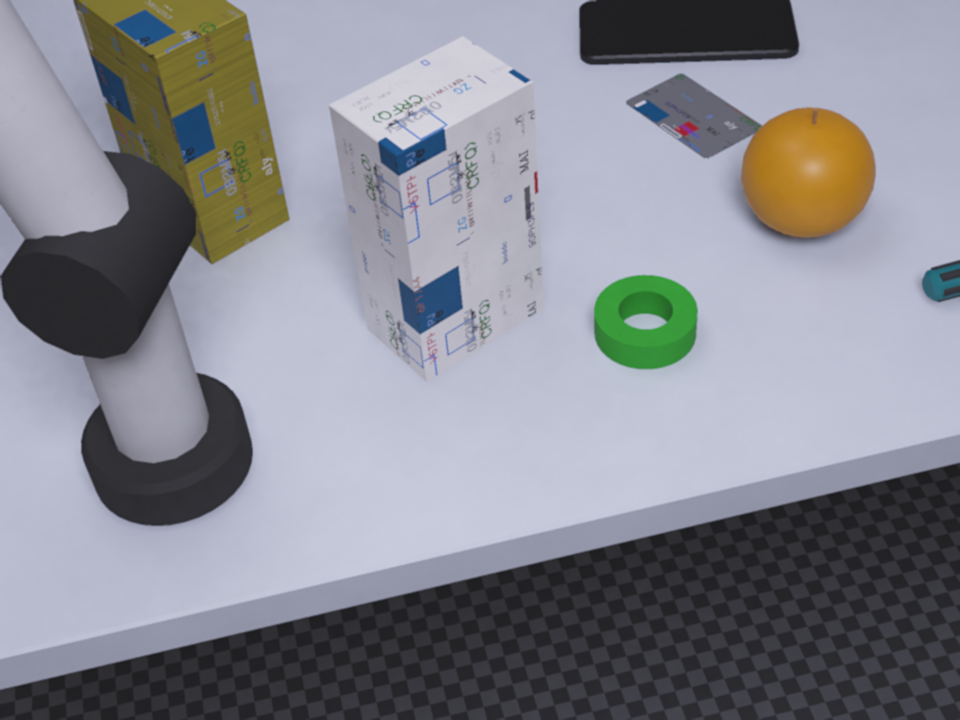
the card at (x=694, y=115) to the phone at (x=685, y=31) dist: 3.7 in
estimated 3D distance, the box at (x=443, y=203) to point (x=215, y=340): 7.7 in
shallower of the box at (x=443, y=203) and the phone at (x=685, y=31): the box
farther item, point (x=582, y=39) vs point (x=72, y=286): point (x=582, y=39)
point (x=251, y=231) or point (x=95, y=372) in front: point (x=95, y=372)
